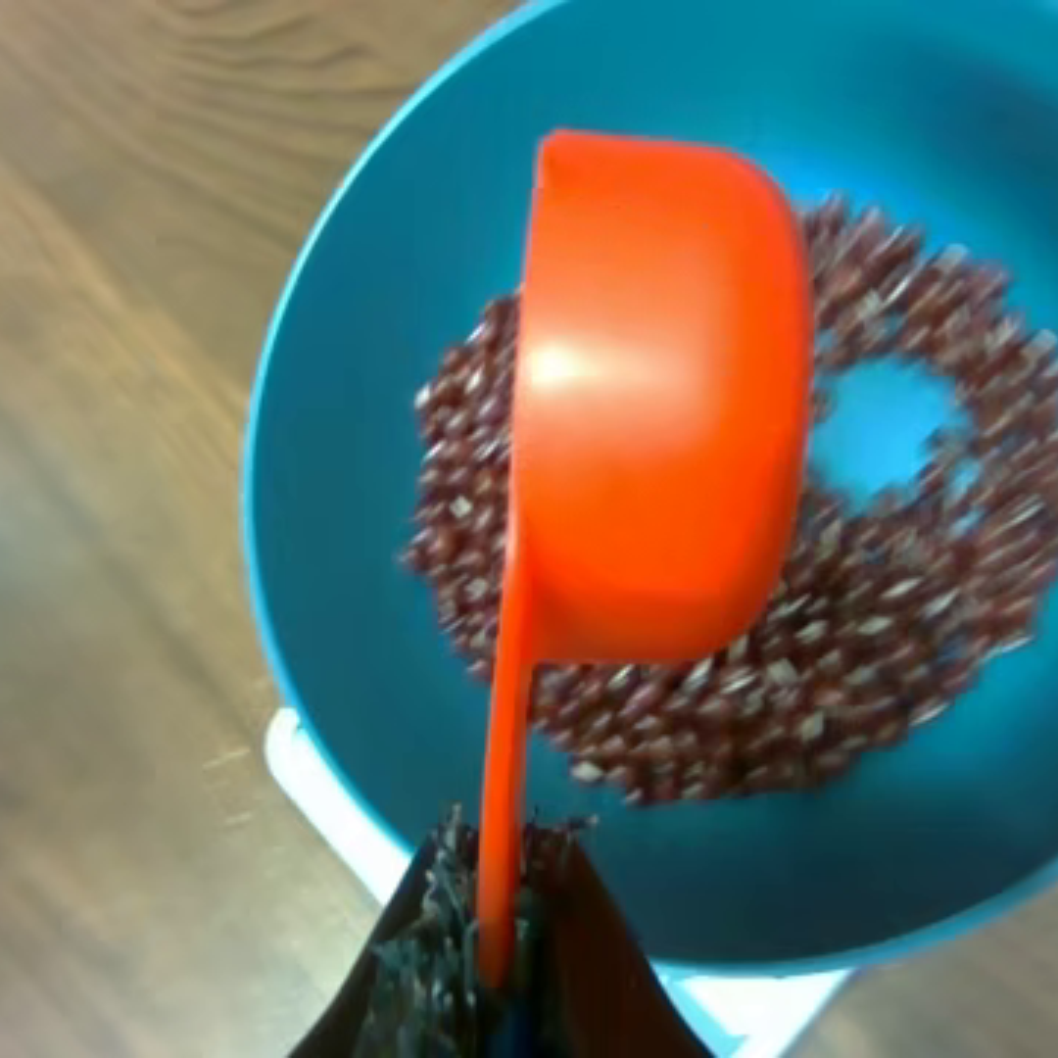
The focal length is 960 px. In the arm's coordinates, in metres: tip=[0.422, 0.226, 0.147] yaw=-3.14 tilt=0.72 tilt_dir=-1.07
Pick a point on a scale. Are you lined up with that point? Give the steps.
Scale: pixel (750, 1015)
Where the gripper would land if it went straight down: (723, 795)
Offset right in the picture ≈ -0.001 m
Offset up in the picture ≈ -0.049 m
Picture right, in the arm's axes = (cos(yaw), sin(yaw)) = (cos(-3.14), sin(-3.14)) = (-1.000, -0.002)
Picture up, in the arm's axes = (-sin(yaw), cos(yaw)) = (0.002, -1.000)
Move = offset right * picture right + offset up * picture up = -0.001 * (-1.000, -0.002) + (-0.049) * (0.002, -1.000) = (0.001, 0.049) m
Target = tip + move = (0.422, 0.226) + (0.001, 0.049) = (0.423, 0.275) m
Distance to move = sqrt(0.001^2 + 0.049^2) = 0.049 m
Lined up (within 0.02 m)? 0.049 >= 0.02, so no
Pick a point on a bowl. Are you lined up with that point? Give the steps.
Bowl: pixel (1024, 121)
Where the gripper would land if it went straight down: (723, 795)
Offset right in the picture ≈ 0.060 m
Offset up in the picture ≈ 0.112 m
Picture right, in the arm's axes = (cos(yaw), sin(yaw)) = (cos(-3.14), sin(-3.14)) = (-1.000, -0.002)
Picture up, in the arm's axes = (-sin(yaw), cos(yaw)) = (0.002, -1.000)
Move = offset right * picture right + offset up * picture up = 0.060 * (-1.000, -0.002) + 0.112 * (0.002, -1.000) = (-0.060, -0.112) m
Target = tip + move = (0.422, 0.226) + (-0.060, -0.112) = (0.362, 0.114) m
Distance to move = sqrt((-0.060)^2 + (-0.112)^2) = 0.127 m
Lined up (within 0.02 m)? 0.127 >= 0.02, so no
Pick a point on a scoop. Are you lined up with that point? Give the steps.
Scoop: pixel (665, 292)
Where the gripper would land if it went straight down: (723, 795)
Offset right in the picture ≈ 0.017 m (as if seen from straight overhead; perspective puts the point's pixel left of the landing spot)
Offset up in the picture ≈ 0.057 m
Picture right, in the arm's axes = (cos(yaw), sin(yaw)) = (cos(-3.14), sin(-3.14)) = (-1.000, -0.002)
Picture up, in the arm's axes = (-sin(yaw), cos(yaw)) = (0.002, -1.000)
Move = offset right * picture right + offset up * picture up = 0.017 * (-1.000, -0.002) + 0.057 * (0.002, -1.000) = (-0.017, -0.057) m
Target = tip + move = (0.422, 0.226) + (-0.017, -0.057) = (0.405, 0.169) m
Distance to move = sqrt((-0.017)^2 + (-0.057)^2) = 0.059 m
Lined up (within 0.02 m)? 0.059 >= 0.02, so no
